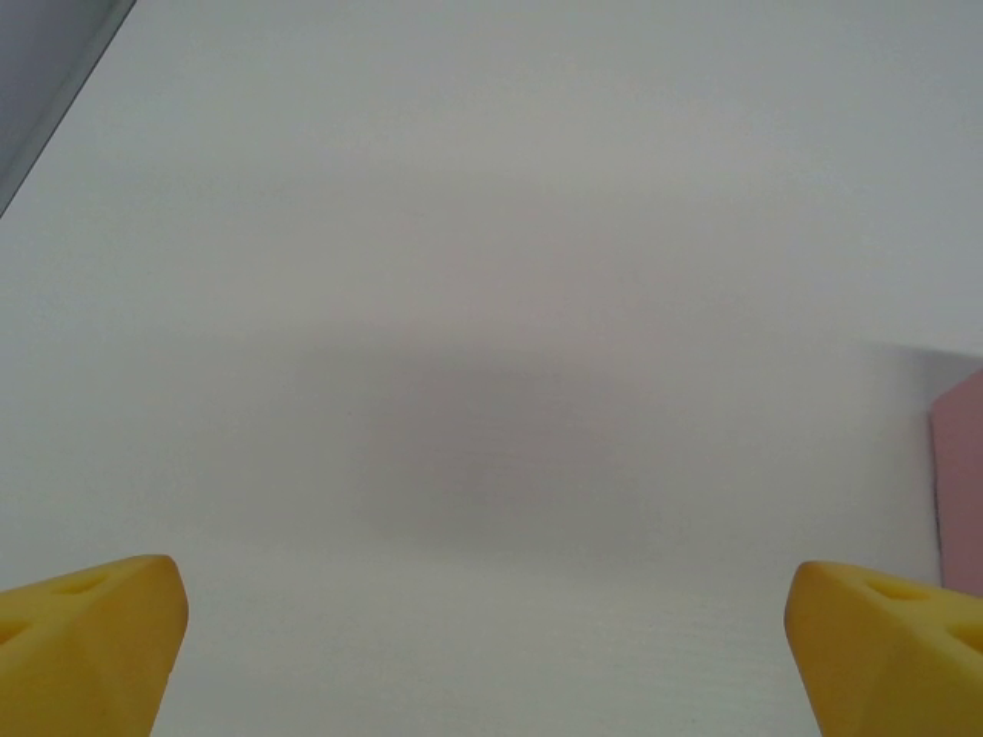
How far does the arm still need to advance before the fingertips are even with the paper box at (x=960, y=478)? 130 mm.
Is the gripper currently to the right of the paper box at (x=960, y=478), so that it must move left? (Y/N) N.
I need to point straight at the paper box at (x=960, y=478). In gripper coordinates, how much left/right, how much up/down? Right: 187 mm; down: 73 mm.
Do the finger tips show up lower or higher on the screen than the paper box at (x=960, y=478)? Lower.
